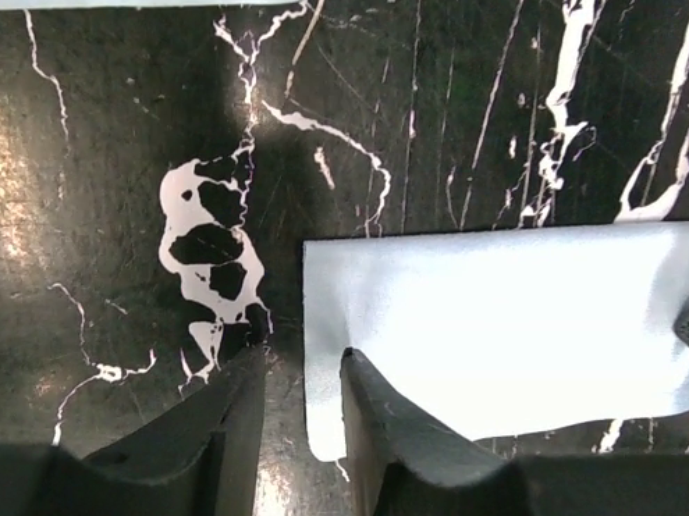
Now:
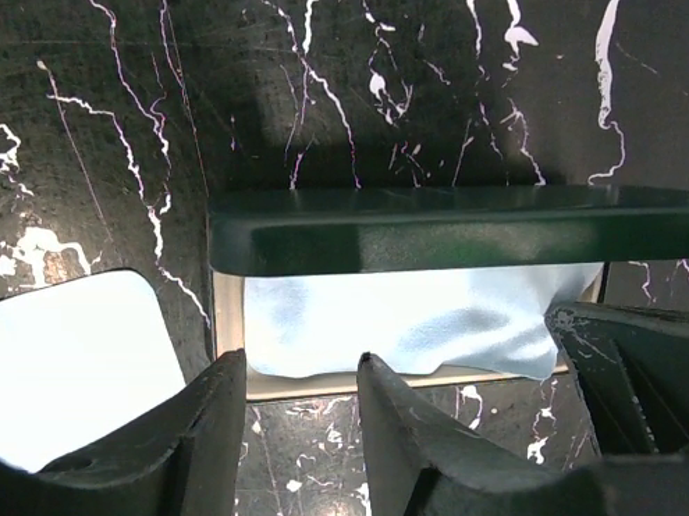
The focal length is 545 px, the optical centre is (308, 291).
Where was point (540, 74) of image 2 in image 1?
out of view
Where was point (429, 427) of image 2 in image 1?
on the gripper
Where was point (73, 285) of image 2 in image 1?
out of view
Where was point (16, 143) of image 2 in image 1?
out of view
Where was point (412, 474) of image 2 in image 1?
on the gripper
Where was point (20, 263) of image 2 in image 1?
out of view
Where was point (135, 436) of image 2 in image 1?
on the gripper
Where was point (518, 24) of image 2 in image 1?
out of view
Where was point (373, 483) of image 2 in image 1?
on the gripper
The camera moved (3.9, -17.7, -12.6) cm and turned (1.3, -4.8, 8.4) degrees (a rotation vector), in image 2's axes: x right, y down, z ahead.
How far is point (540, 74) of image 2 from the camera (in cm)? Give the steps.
Same point in image 1: out of view, so can't triangulate
Estimated depth ≈ 20.7 cm
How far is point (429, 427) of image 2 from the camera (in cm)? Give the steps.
Same point in image 1: it moves with the camera, so can't triangulate
Estimated depth ≈ 9.0 cm
